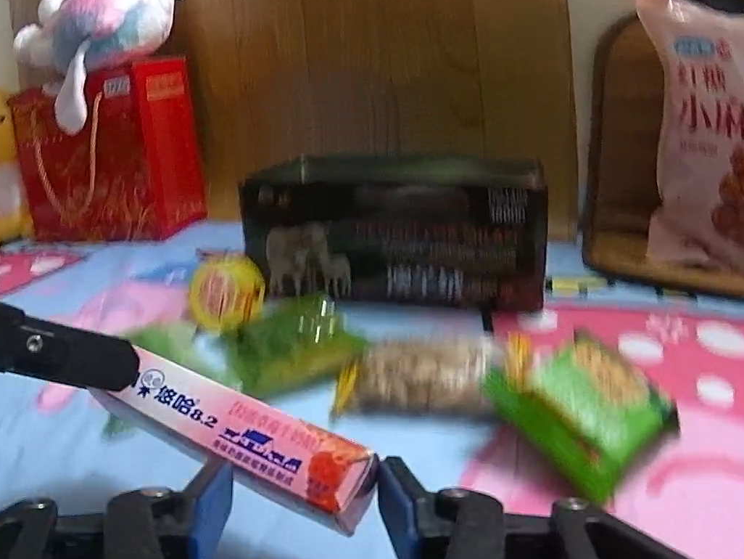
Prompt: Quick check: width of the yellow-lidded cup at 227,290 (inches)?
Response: The span of the yellow-lidded cup at 227,290 from edge to edge is 1.9 in.

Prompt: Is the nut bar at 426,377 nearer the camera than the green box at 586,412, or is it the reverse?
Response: Of the green box at 586,412 and the nut bar at 426,377, the one nearer the lens is the green box.

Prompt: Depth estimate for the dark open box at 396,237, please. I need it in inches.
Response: The camera sees the dark open box at 396,237 at a depth of 12.8 in.

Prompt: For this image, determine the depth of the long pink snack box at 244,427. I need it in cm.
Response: The z-distance from the camera to the long pink snack box at 244,427 is 14.4 cm.

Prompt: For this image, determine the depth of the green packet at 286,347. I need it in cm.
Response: The camera is separated from the green packet at 286,347 by 27.9 cm.

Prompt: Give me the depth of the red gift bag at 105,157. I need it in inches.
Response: In camera coordinates, the red gift bag at 105,157 has a depth of 20.8 in.

